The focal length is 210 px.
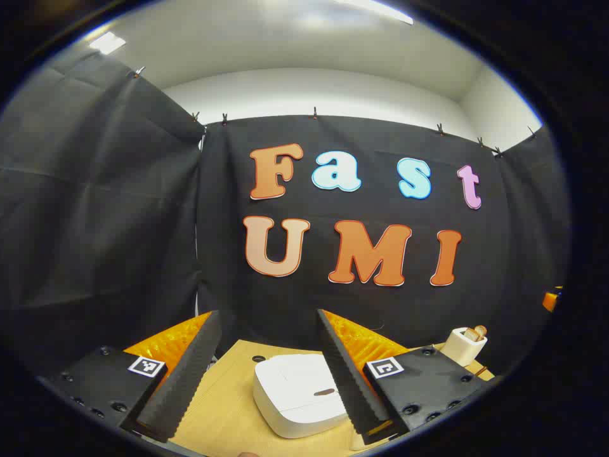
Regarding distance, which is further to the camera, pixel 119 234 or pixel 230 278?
pixel 230 278

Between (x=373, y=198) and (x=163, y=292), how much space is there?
1.070m

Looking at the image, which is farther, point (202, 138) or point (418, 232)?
point (202, 138)

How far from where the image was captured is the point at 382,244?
86.8cm

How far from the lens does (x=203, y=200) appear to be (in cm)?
99.0

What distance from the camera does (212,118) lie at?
105.5 cm

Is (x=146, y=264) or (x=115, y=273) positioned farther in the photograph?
(x=146, y=264)

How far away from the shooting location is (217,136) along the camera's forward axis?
102.1cm

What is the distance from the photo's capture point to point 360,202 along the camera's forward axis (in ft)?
2.973

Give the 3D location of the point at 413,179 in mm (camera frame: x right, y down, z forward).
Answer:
(555, -270, 891)

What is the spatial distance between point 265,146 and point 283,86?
62.7cm

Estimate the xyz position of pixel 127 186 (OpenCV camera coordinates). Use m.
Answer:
(-0.641, -0.183, 0.522)

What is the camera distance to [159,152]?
0.679 metres

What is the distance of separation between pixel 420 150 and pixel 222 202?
1.137m

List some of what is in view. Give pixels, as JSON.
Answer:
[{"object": "cooker", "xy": [299, 393]}]

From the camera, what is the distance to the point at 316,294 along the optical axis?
888mm

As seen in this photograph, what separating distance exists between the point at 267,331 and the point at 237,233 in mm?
606

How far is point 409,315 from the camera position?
2.687 ft
